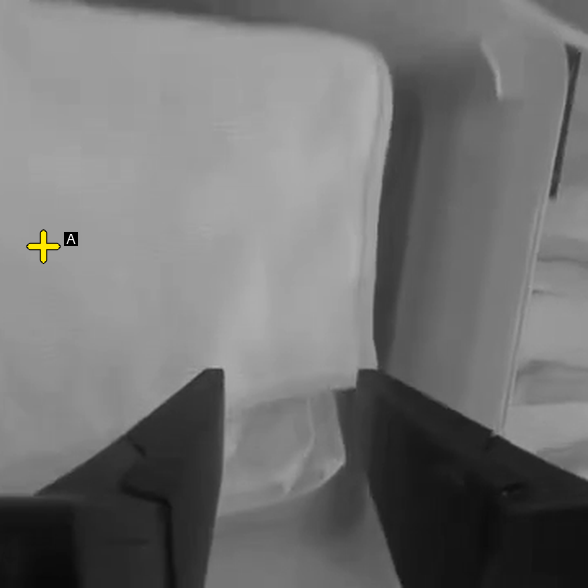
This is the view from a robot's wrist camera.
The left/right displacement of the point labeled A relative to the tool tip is 6 cm to the left.
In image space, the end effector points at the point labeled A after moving up.
